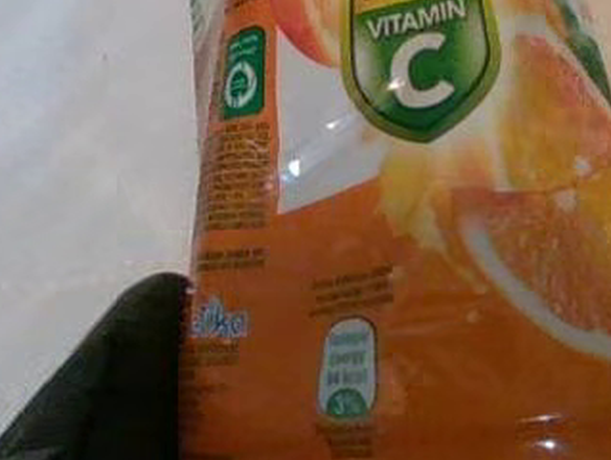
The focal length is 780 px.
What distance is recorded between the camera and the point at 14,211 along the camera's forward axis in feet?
0.405

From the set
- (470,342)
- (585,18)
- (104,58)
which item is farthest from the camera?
(104,58)

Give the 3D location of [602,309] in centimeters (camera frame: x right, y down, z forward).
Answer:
(2.7, 0.7, 7.0)

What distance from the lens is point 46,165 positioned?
125mm

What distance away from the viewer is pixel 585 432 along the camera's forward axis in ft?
0.215

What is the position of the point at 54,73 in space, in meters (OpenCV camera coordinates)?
(-0.040, -0.025, 0.130)

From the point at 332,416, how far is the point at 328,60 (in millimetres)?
36

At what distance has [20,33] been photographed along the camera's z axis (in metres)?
0.133

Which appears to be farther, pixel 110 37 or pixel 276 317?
pixel 110 37

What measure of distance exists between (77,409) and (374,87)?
0.041 m

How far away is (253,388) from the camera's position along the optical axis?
74 mm

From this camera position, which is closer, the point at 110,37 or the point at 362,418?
the point at 362,418

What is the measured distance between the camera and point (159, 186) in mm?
123

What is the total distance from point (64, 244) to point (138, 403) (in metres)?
0.053

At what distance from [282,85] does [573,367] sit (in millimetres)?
40

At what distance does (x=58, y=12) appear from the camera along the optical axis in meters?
0.133

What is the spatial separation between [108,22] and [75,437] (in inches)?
3.34

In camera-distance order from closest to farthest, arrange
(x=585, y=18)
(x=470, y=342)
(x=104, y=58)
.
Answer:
(x=470, y=342) < (x=585, y=18) < (x=104, y=58)

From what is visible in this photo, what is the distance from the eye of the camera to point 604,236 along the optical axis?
0.072 m

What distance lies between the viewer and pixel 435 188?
0.238 feet

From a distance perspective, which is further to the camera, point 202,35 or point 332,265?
point 202,35

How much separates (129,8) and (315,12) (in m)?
0.060

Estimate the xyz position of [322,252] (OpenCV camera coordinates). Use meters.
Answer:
(0.002, 0.002, 0.074)
